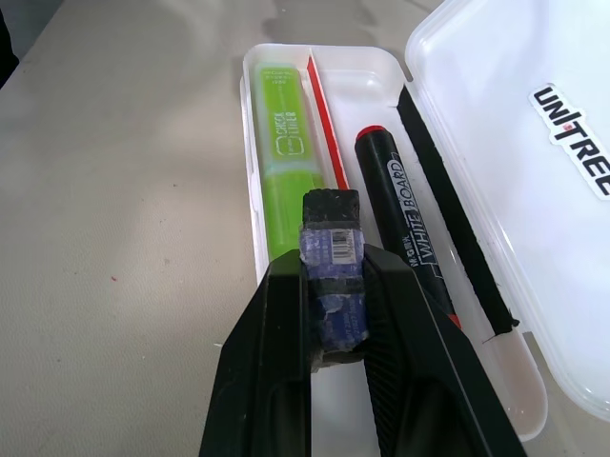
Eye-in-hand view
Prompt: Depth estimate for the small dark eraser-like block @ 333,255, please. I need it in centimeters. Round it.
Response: ~9 cm

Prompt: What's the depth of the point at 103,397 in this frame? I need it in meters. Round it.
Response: ~0.11 m

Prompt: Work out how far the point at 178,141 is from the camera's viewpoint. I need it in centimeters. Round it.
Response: ~18 cm

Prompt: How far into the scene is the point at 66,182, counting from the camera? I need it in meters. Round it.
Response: ~0.16 m

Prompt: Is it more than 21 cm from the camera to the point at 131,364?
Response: no

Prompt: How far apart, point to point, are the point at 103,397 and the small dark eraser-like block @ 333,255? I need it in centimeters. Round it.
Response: ~9 cm

